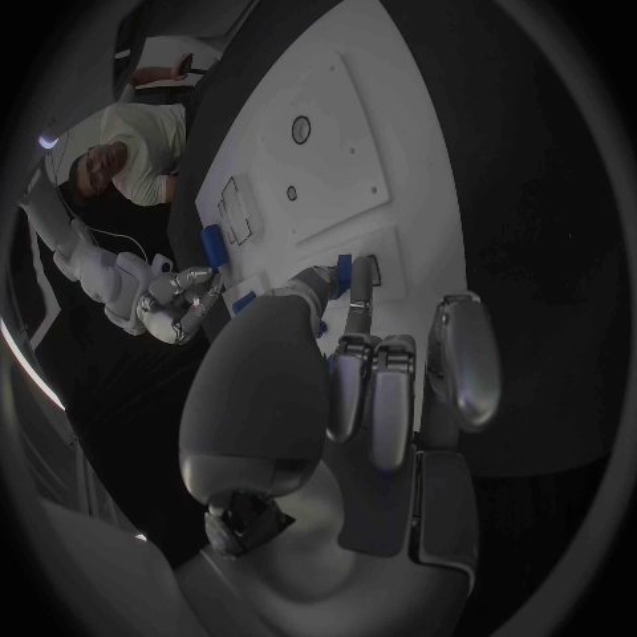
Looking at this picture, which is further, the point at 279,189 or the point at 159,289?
the point at 159,289

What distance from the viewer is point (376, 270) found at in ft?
0.480

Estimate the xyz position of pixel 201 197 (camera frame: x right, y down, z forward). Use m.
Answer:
(-0.234, -0.190, 0.275)

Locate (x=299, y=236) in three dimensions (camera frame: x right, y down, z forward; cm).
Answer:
(-2.4, -6.9, 18.1)

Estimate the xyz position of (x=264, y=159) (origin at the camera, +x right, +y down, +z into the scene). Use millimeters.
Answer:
(-64, -142, 167)

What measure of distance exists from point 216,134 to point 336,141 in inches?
8.88

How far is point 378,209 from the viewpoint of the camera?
0.441 feet

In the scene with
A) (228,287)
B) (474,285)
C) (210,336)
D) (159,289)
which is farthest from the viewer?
(210,336)

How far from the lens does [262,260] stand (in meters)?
0.241

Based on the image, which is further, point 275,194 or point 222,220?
point 222,220

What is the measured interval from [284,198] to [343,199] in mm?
68

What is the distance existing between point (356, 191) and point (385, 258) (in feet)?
0.162

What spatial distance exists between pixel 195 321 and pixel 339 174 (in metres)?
0.228

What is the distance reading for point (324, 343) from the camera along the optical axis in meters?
0.234

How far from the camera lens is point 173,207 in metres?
0.400

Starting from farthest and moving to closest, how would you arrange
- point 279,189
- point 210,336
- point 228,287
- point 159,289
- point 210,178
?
point 210,336 > point 228,287 > point 210,178 > point 159,289 > point 279,189

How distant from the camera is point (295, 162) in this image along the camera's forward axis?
148mm

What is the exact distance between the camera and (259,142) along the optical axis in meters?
0.157

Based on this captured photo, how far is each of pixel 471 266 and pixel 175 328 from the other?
0.334m

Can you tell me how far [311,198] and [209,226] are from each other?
0.692 ft

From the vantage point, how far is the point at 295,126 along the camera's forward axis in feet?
0.430

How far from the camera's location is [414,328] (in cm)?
15.7
